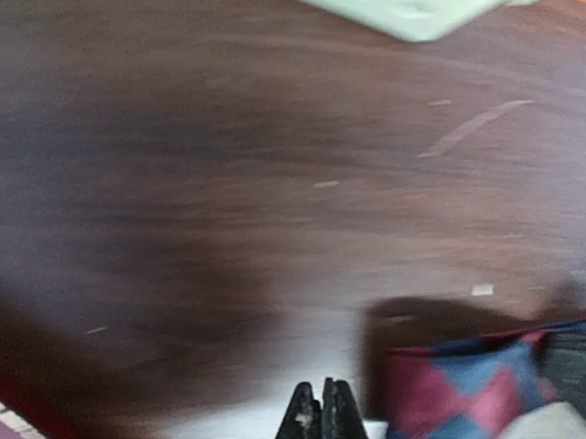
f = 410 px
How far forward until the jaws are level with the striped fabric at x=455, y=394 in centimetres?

1.0 cm

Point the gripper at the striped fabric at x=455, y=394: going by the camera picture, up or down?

Down

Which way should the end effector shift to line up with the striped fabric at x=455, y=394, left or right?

Right

